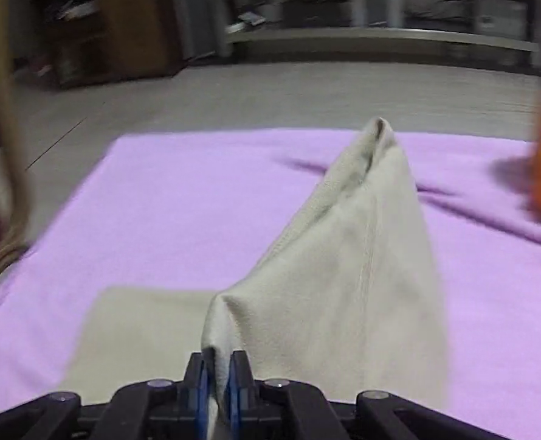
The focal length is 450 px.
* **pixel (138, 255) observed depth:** 0.43 metres
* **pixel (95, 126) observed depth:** 1.84 metres
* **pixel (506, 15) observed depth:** 1.95 metres
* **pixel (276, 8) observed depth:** 2.22 metres
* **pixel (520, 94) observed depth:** 1.84 metres
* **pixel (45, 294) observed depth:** 0.39 metres
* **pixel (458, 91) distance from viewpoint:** 1.85 metres
